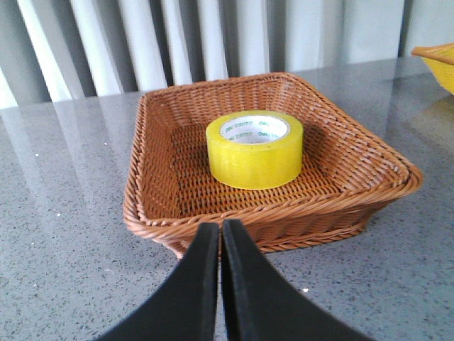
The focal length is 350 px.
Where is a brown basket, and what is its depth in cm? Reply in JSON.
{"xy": [353, 174], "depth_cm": 35.4}
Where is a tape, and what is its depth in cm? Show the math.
Location: (254, 145)
Edge pixels: (208, 149), (301, 149)
Size in the image = 301 − 208 = 93 px
Actual size ≈ 10.3 cm
Distance = focal length × actual size / size in the image = 350 × 10.3 / 93 = 38.8 cm
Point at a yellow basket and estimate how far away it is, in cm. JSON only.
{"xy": [438, 57], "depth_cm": 54.8}
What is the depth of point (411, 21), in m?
0.78
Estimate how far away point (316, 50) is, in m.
0.76
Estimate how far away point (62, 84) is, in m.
0.72
